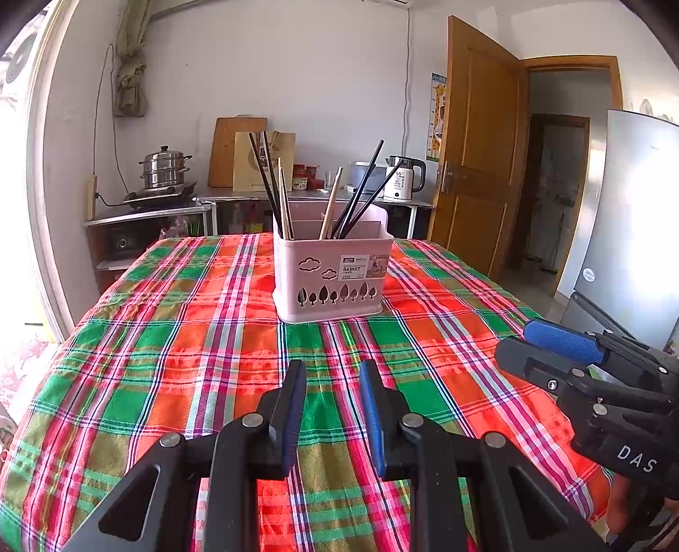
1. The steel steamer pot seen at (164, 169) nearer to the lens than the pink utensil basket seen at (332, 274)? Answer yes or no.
no
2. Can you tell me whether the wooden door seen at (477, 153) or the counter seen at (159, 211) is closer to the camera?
counter
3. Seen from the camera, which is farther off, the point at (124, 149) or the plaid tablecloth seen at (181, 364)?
point at (124, 149)
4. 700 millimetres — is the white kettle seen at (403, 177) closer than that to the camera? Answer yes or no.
no
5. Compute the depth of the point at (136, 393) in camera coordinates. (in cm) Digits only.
20
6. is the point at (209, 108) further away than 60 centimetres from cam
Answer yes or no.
yes
